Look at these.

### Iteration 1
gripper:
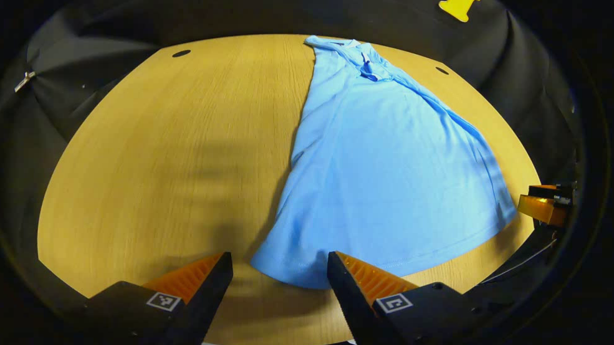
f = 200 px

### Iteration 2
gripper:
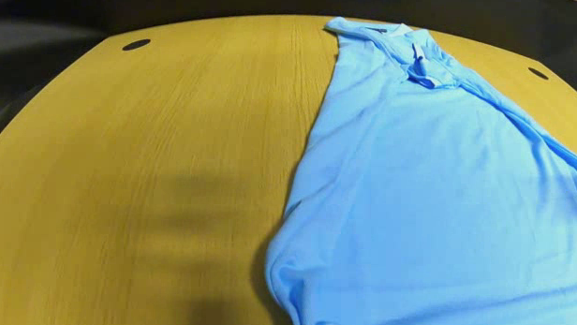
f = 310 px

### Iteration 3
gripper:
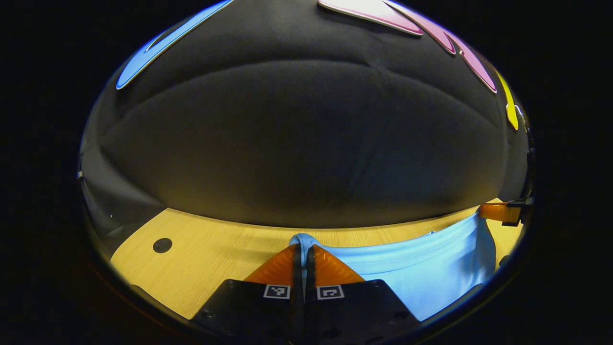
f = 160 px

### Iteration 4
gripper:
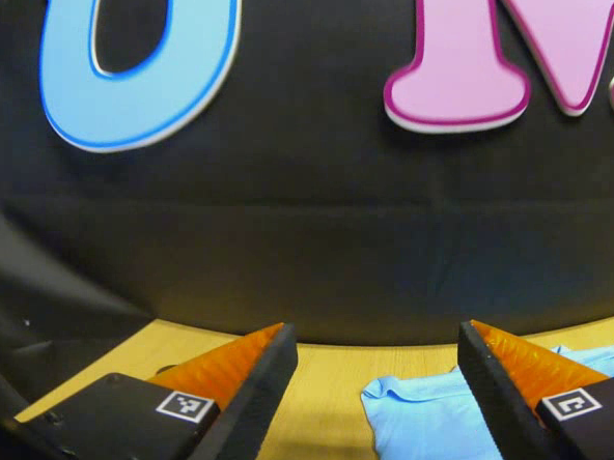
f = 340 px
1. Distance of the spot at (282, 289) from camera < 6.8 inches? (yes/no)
No
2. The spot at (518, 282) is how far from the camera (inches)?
I'd say 11.0 inches.
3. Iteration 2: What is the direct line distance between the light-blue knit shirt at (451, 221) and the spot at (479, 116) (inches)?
6.7 inches or so.
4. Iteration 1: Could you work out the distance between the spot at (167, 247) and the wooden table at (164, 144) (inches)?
Estimated: 5.5 inches.
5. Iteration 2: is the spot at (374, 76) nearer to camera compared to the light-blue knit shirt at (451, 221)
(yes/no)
No
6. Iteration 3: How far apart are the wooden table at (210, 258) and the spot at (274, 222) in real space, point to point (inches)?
Roughly 4.9 inches in a straight line.
